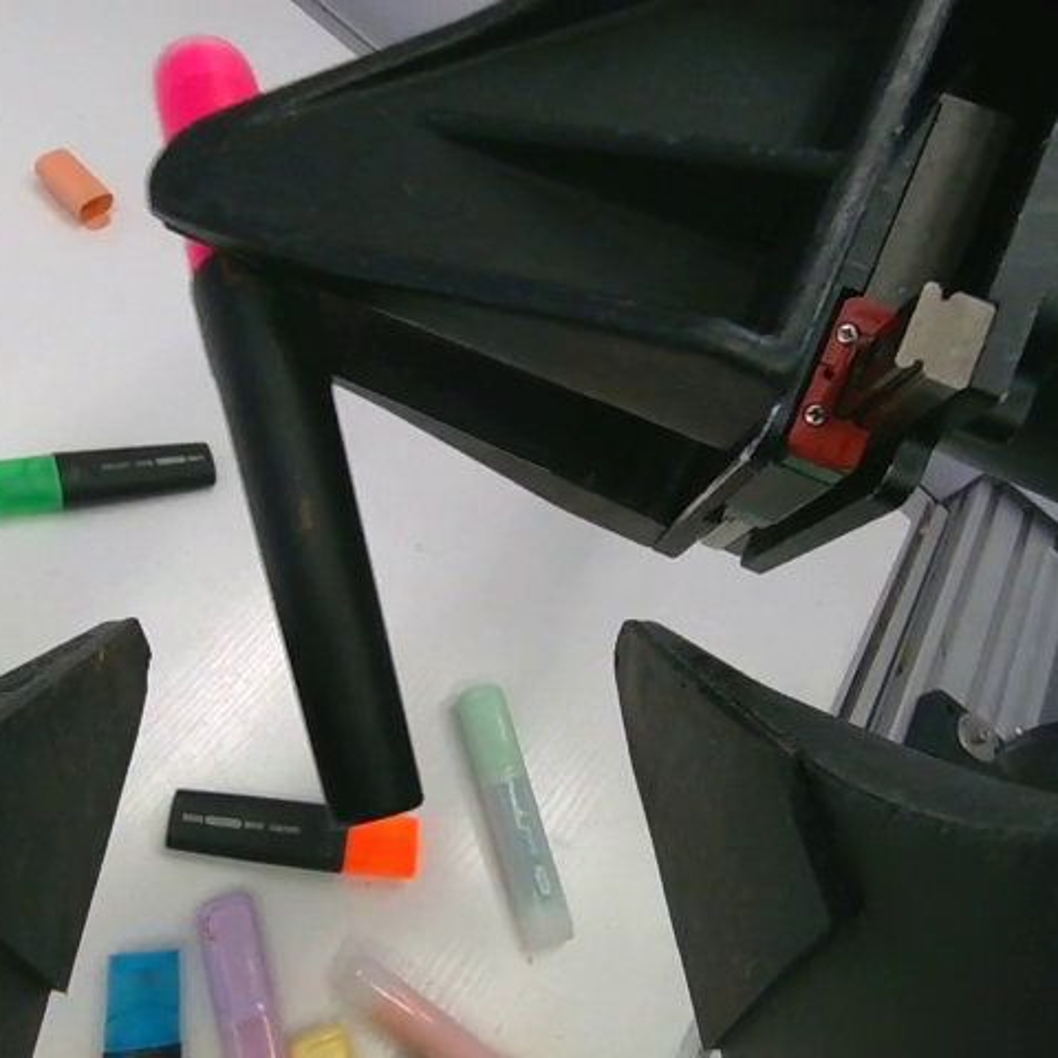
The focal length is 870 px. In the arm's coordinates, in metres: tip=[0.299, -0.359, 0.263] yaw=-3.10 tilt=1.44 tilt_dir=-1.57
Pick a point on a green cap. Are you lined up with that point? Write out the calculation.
Green cap: pixel (18, 486)
Going straight down, the gripper lands at: (380, 635)
Error right in the image ≈ -0.107 m
Error up in the image ≈ 0.157 m
Image right, in the arm's axes = (cos(yaw), sin(yaw)) = (cos(-3.10), sin(-3.10)) = (-0.999, -0.042)
Image up, in the arm's axes = (-sin(yaw), cos(yaw)) = (0.042, -0.999)
Move = error right · image right + error up · image up = -0.107 · (-0.999, -0.042) + 0.157 · (0.042, -0.999) = (0.113, -0.152) m
New position = tip + move = (0.299, -0.359) + (0.113, -0.152) = (0.412, -0.511) m
Distance to move = √(0.113² + (-0.152)²) = 0.189 m
Lined up (within 0.02 m)? 0.189 ≥ 0.02, so no
